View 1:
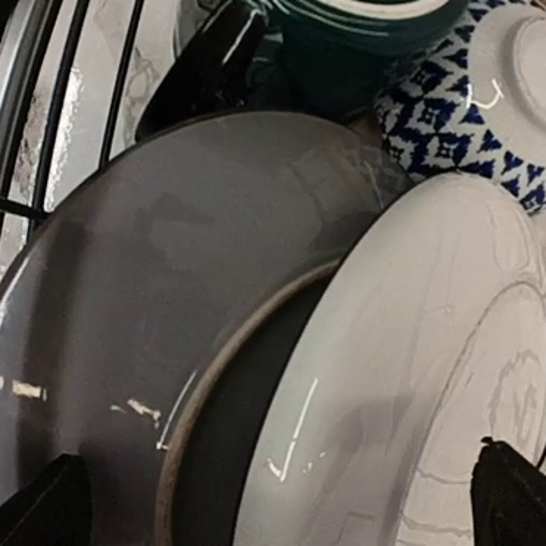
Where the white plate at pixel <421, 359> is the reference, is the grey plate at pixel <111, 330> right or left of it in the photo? left
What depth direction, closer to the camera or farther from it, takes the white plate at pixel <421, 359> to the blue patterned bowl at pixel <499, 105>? farther
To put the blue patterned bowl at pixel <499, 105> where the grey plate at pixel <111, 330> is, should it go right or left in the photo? left
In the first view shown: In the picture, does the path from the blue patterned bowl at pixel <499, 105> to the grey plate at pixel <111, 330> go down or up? down
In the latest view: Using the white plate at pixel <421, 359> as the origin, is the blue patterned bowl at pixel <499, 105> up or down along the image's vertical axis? up
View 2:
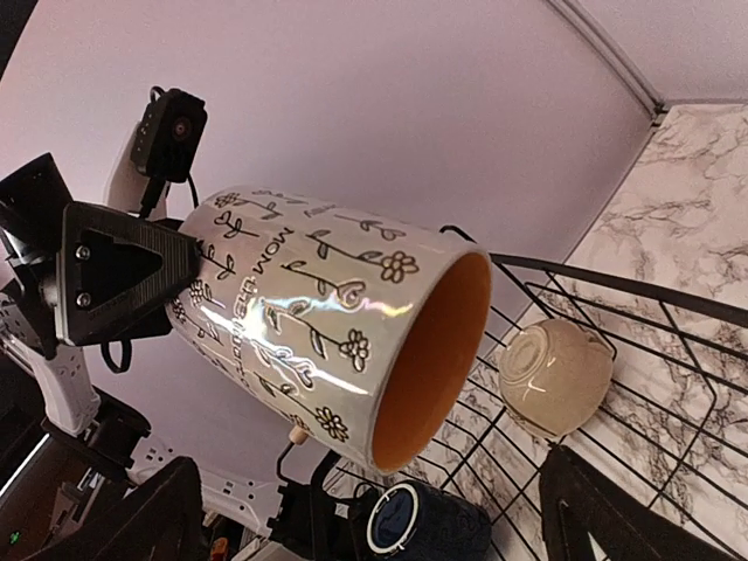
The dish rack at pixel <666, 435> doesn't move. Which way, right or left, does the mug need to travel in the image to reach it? right
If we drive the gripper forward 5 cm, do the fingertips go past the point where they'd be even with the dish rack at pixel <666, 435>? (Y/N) N
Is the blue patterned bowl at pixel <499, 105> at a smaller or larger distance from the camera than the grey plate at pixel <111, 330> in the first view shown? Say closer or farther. farther
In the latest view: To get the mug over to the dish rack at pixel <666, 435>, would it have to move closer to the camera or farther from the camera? farther
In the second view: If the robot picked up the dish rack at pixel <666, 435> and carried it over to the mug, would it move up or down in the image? up
